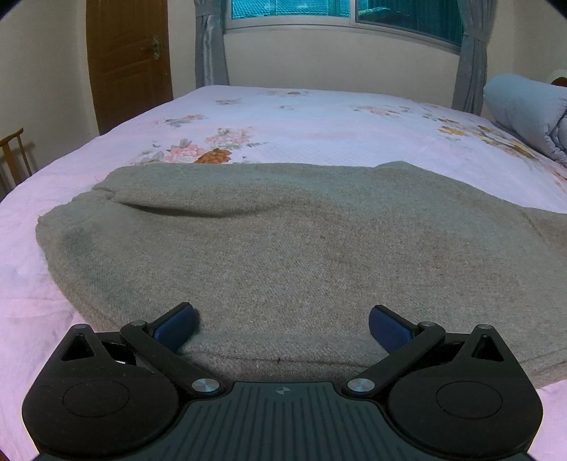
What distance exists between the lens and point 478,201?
221 mm

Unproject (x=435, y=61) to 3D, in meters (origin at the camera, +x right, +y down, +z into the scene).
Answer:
(0.967, -1.179, 1.183)

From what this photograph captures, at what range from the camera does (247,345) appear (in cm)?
11.6

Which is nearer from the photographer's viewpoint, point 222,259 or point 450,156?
point 222,259

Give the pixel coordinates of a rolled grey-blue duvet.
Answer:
(528, 113)

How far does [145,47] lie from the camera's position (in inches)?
50.68

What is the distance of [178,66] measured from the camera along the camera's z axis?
1388 mm

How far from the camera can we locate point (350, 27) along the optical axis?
117.6cm

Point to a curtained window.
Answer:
(340, 14)

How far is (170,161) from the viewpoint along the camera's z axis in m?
0.35

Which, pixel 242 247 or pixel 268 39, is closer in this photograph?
pixel 242 247

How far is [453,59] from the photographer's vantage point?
113.9 cm

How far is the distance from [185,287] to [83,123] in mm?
2436

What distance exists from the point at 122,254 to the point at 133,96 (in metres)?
2.05

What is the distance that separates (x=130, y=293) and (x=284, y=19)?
1778 mm

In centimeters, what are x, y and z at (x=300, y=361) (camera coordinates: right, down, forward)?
(0.7, 5.2, 11.2)

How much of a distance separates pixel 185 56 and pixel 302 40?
766mm

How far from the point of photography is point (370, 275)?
156 millimetres

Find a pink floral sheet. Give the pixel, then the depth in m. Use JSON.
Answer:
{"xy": [319, 120], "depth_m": 0.502}

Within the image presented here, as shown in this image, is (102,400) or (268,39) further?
(268,39)

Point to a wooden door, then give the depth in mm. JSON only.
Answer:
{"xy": [128, 60], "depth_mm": 1343}

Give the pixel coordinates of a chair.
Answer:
(11, 157)
